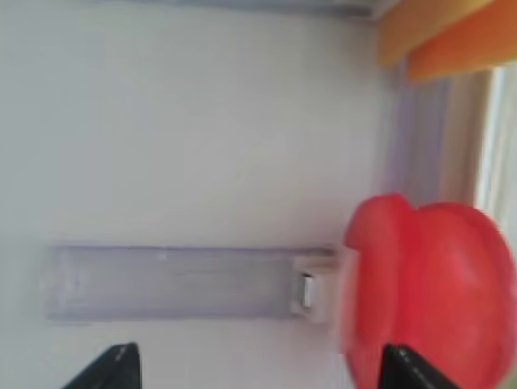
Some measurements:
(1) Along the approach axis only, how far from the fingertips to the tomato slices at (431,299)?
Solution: 8 centimeters
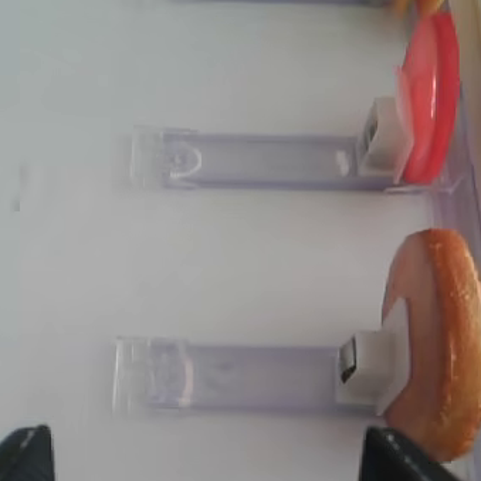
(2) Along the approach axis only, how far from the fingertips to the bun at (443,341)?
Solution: 12 centimeters
